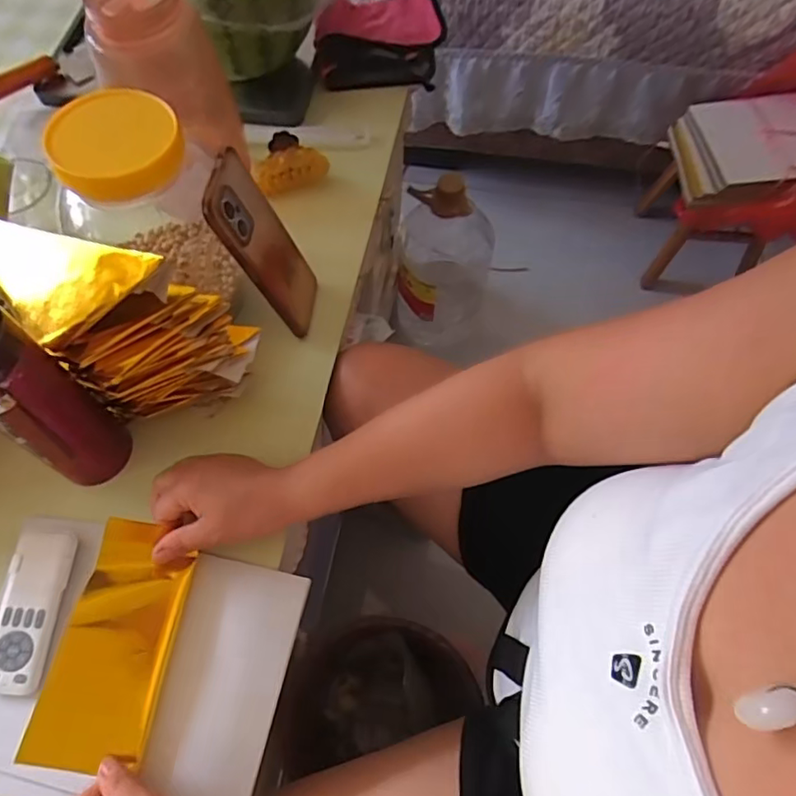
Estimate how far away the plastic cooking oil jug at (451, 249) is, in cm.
98.3
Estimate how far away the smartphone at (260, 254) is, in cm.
49.4
